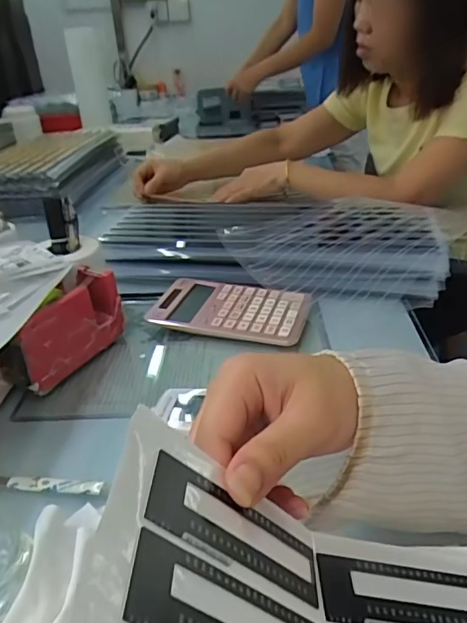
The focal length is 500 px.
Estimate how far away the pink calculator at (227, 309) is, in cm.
59.0
